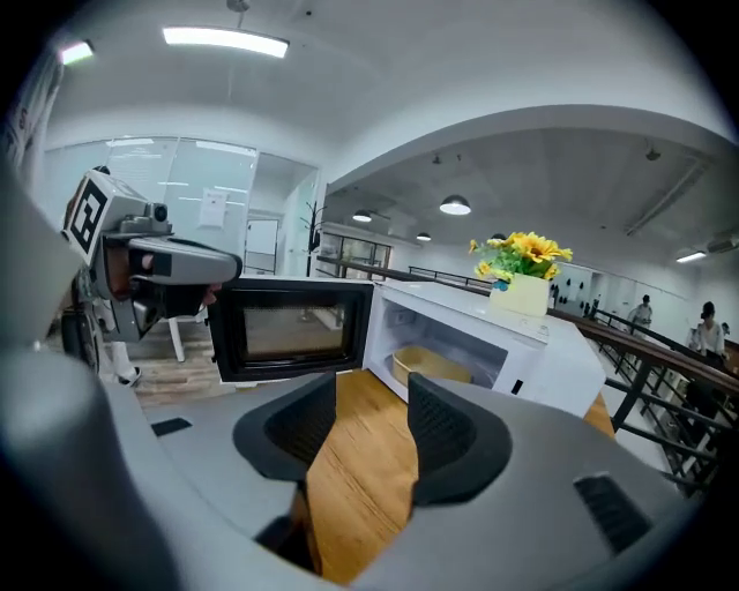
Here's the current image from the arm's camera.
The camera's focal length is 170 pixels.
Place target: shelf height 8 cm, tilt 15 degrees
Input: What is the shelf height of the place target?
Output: 8 cm
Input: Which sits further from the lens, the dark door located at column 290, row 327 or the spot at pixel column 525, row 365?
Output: the dark door located at column 290, row 327
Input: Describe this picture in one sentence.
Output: A gripper faces an open white microwave with a yellowish container inside and a pot of yellow flowers on top, in a bright indoor space.
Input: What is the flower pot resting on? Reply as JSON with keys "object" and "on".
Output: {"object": "flower pot", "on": "microwave"}
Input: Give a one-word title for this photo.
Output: Microwave
